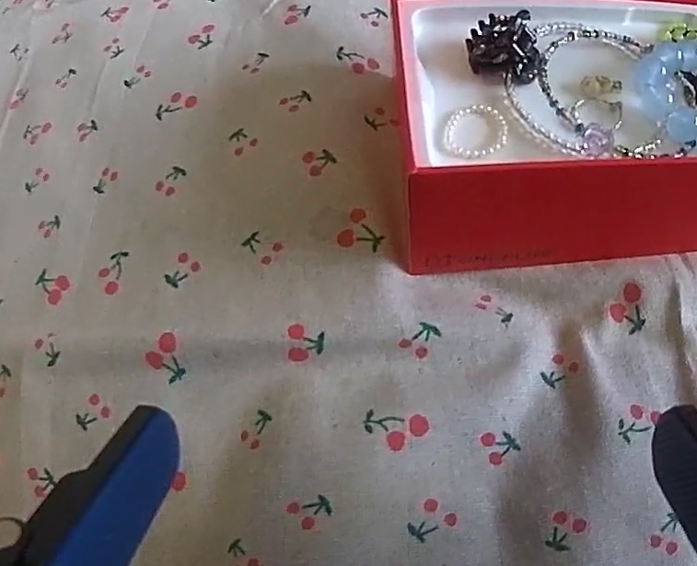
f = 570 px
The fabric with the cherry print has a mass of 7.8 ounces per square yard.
Query: Tell me how far into the scene the red box seen at (x=629, y=217) sits, measured from the camera. No need to be exact.
Result: 0.15 meters
Query: Could you estimate how far the point at (x=635, y=92) is from the camera? No need to be exact.
Result: 0.16 meters
Query: Not the pixel distance, the real one: how far is the black hair clip seen at (x=498, y=47) from the red box seen at (x=629, y=217)? No need to be exact.
Result: 0.07 meters
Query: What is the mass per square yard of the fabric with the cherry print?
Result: 7.8 ounces
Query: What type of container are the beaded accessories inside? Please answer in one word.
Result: Box
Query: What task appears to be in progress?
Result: The gripper appears to be approaching a container of accessories, perhaps to pick something up or put something away.
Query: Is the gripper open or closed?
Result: It is open.
